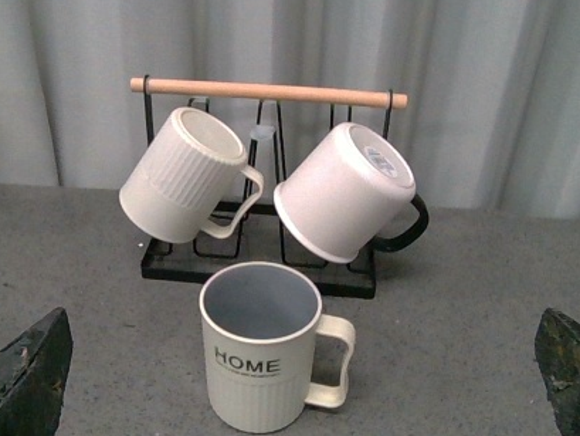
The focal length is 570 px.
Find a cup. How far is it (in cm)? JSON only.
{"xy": [260, 364], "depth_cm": 36.3}
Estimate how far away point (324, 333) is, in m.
0.377
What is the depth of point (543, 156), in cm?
67.3
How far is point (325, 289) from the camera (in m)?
0.535
